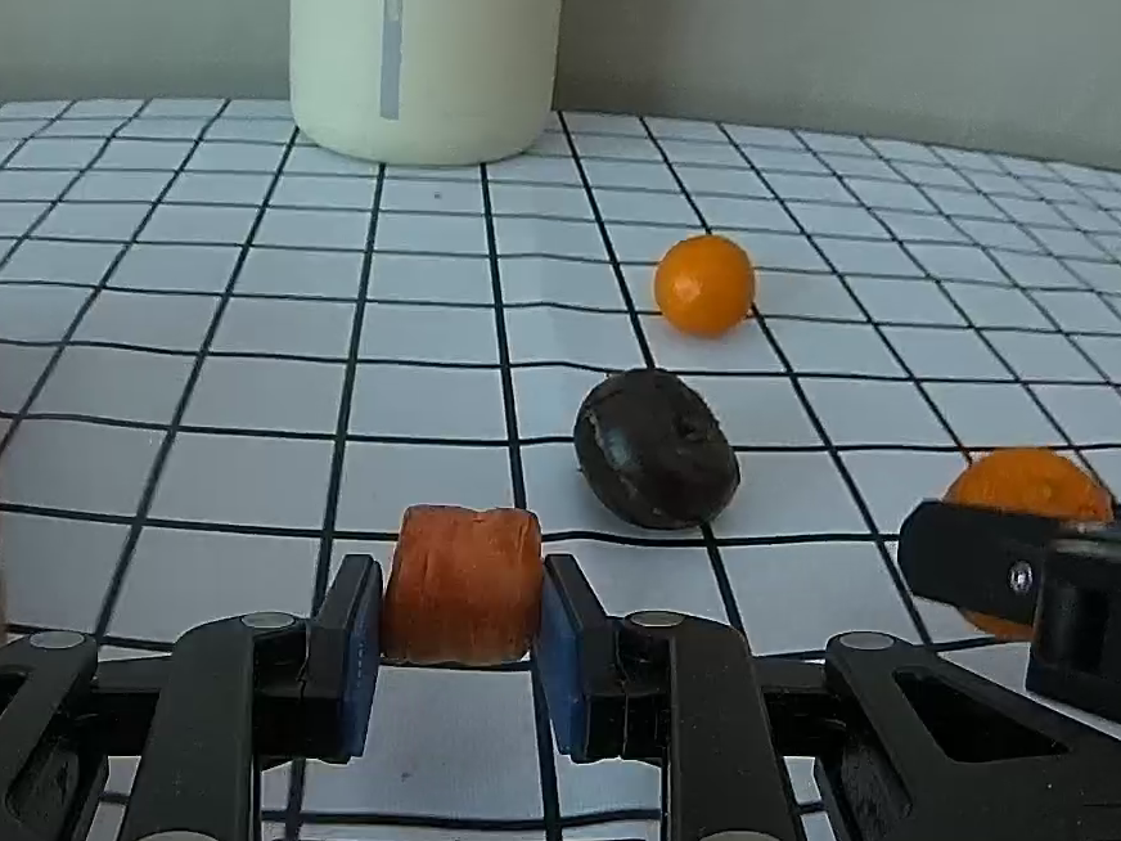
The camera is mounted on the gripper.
**In this image, is the smaller orange at pixel x=706, y=274 narrower than 0.78 inches?**
no

**Depth estimate for the dark round fruit at pixel x=656, y=459, please. Tell me briefly.**
The distance between the lens and the dark round fruit at pixel x=656, y=459 is 8.8 inches.

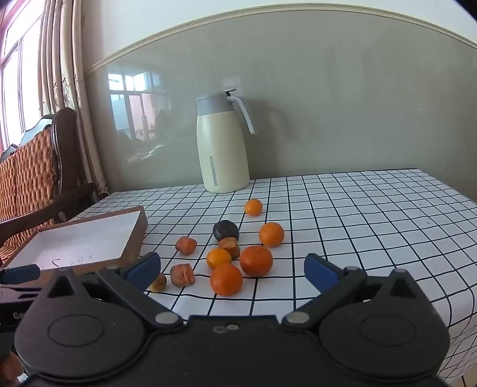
**In this image, is the bigger orange at pixel x=270, y=234 narrower than 0.89 inches?**
no

**Depth estimate for the bigger orange at pixel x=270, y=234, please. Tell me briefly.**
The distance between the lens and the bigger orange at pixel x=270, y=234 is 12.8 inches.

